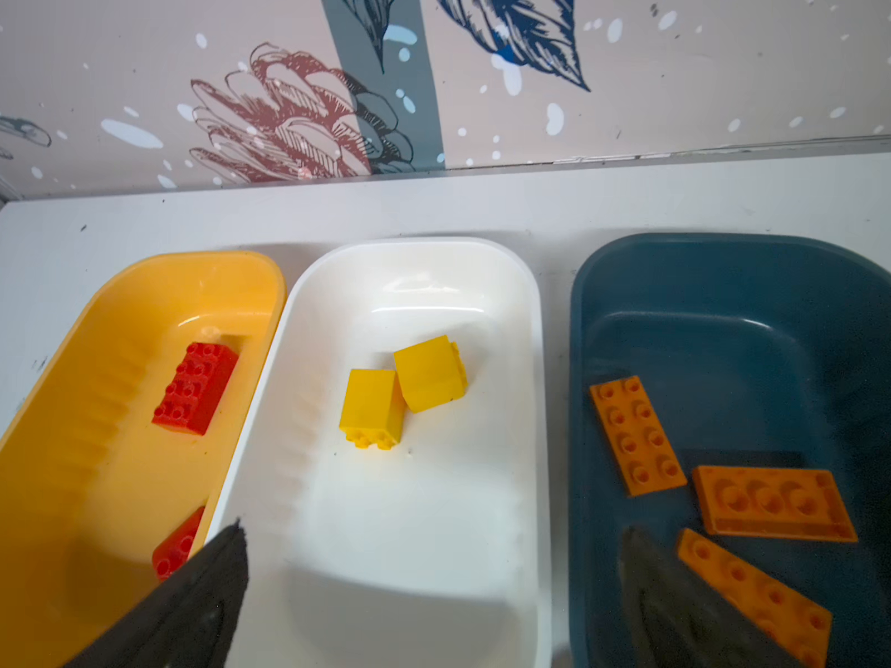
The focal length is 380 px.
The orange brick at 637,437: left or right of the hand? right
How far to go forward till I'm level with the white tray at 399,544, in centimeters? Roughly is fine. 9 cm
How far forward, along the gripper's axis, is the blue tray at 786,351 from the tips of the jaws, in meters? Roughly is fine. 0.15 m
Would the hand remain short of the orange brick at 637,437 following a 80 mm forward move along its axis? yes
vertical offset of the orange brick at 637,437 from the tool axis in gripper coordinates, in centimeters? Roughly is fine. down by 7 cm
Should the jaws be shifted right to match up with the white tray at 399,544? no
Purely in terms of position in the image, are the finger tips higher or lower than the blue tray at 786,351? lower
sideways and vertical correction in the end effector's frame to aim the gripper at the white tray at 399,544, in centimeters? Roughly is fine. left by 2 cm, down by 12 cm
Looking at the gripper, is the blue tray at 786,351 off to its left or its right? right
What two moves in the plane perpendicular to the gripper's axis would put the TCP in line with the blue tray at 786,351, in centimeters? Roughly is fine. right by 23 cm, down by 3 cm
